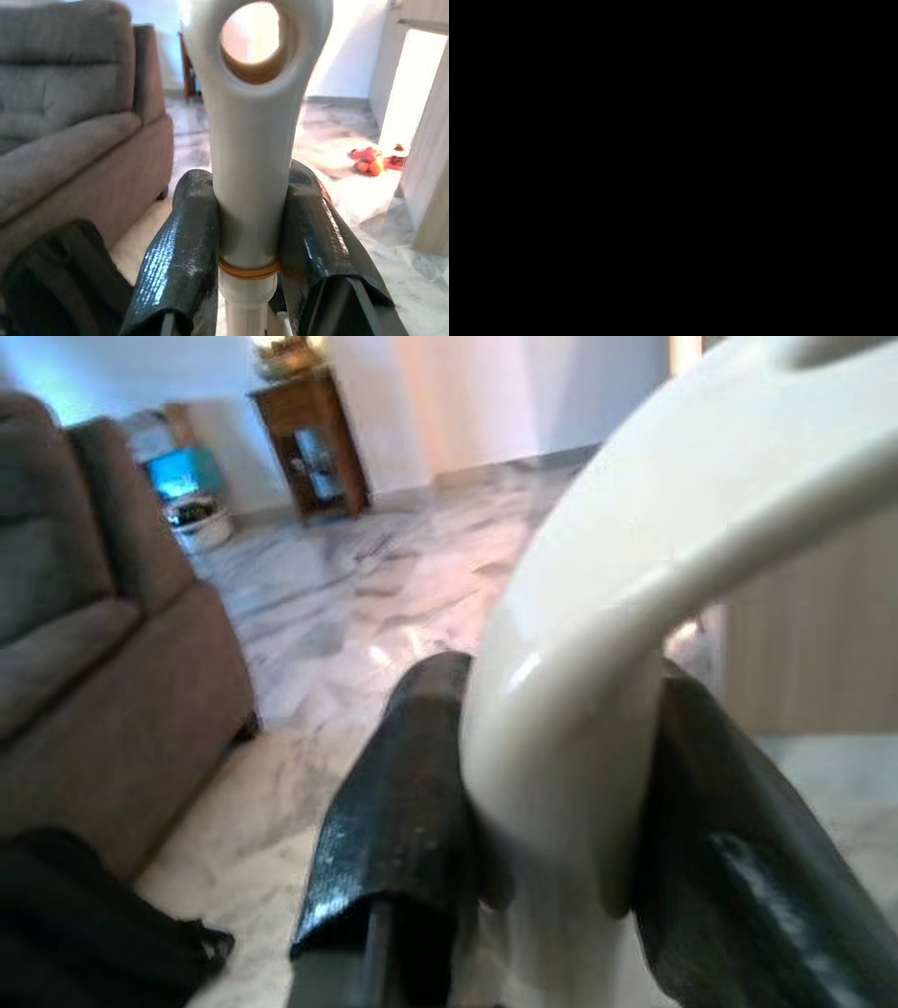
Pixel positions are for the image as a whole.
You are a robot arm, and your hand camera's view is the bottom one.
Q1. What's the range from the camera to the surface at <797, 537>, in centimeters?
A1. around 7.1 cm

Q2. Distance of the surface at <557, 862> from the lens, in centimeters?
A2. around 6.5 cm

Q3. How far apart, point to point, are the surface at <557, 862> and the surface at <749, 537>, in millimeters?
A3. around 47 mm

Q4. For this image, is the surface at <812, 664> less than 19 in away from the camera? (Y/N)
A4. N

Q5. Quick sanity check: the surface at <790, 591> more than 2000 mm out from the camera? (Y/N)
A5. N

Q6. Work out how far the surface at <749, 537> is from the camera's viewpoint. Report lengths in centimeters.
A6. around 7.1 cm

